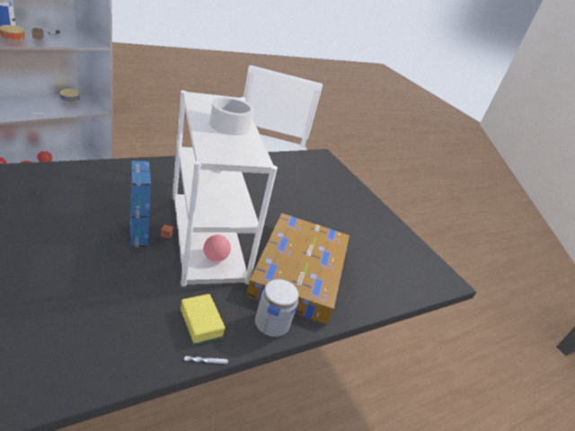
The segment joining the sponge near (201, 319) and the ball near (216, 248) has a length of 0.188 m.
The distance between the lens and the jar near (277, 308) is 0.879 m.
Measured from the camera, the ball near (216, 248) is 1.012 m away.
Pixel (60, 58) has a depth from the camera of 2.014 m.
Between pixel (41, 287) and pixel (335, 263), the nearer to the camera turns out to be pixel (41, 287).
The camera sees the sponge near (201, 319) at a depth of 0.882 m.
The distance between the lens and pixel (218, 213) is 0.957 m.
